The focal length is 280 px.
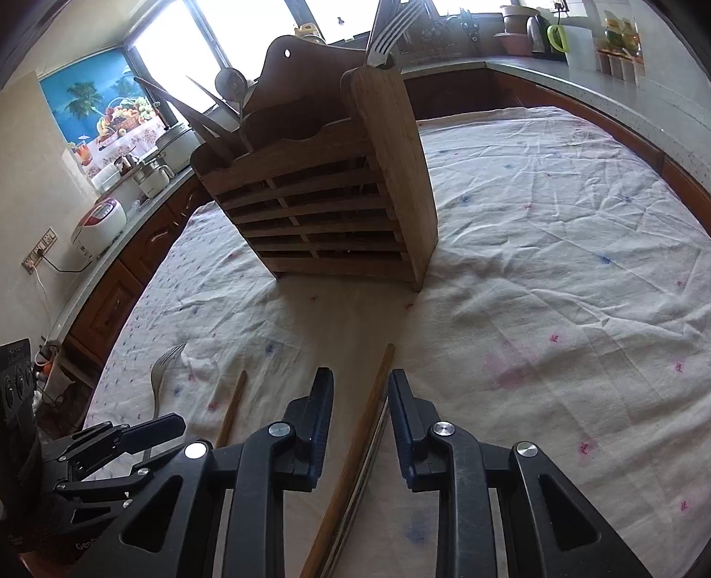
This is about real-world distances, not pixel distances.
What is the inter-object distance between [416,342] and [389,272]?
5.0cm

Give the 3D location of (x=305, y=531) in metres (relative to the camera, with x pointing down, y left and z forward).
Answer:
(0.122, 0.026, 0.101)

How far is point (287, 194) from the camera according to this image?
16.2 centimetres

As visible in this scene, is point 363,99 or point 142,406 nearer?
point 363,99

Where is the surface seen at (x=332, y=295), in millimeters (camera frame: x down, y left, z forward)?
(5, 17, 210)

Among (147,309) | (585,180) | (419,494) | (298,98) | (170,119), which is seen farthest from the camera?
(170,119)

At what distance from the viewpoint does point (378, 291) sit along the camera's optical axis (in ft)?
0.65

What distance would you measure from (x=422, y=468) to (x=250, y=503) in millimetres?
44

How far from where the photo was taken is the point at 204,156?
17.6 centimetres

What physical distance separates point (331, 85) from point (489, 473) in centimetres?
21.0

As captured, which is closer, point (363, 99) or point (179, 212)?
point (363, 99)

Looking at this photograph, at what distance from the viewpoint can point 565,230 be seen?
0.550 ft

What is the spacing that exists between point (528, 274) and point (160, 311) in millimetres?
413

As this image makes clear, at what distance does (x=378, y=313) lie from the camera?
0.18 metres

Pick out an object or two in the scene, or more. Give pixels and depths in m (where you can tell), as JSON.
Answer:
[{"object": "kettle", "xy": [537, 26]}, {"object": "fork", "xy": [156, 371], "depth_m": 0.213}, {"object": "rice cooker", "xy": [100, 223]}]

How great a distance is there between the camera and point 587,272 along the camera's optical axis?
138 millimetres

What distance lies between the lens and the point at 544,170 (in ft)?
0.73

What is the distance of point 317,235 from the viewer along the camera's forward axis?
0.609ft
